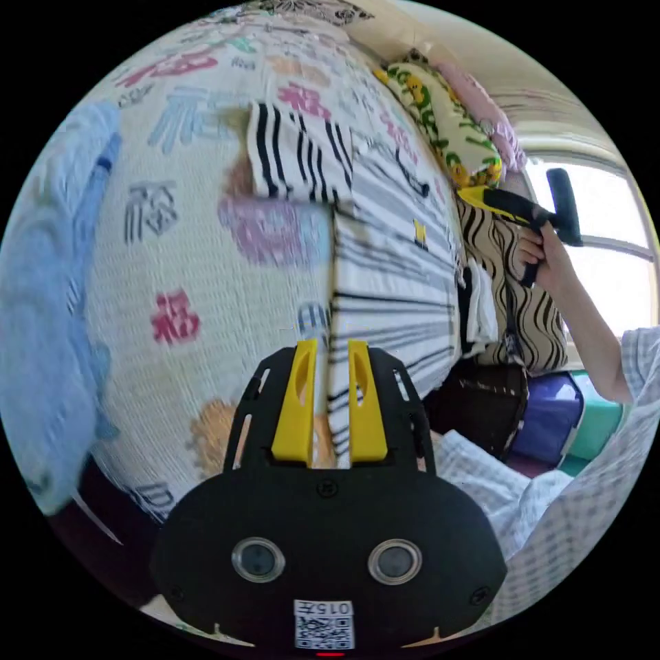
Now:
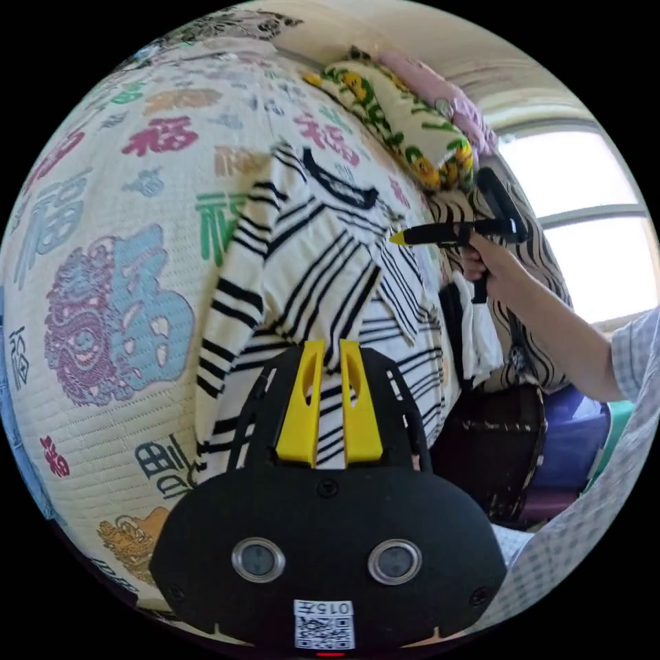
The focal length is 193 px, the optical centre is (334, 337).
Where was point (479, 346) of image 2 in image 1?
[481, 319]
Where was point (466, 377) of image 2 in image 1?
[468, 340]
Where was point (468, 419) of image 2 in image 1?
[464, 378]
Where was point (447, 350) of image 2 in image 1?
[457, 316]
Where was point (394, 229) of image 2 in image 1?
[435, 216]
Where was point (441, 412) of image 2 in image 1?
[450, 358]
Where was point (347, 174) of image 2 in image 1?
[413, 171]
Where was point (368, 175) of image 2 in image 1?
[423, 173]
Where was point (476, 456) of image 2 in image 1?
[469, 411]
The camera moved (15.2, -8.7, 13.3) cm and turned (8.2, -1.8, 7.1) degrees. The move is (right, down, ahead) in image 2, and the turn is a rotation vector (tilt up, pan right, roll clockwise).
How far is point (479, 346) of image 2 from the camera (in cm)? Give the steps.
Match in image 1: (481, 319)
Lens distortion: too large to triangulate
Depth ≈ 50.4 cm
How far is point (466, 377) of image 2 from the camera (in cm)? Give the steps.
Match in image 1: (468, 340)
Lens distortion: too large to triangulate
Depth ≈ 51.4 cm
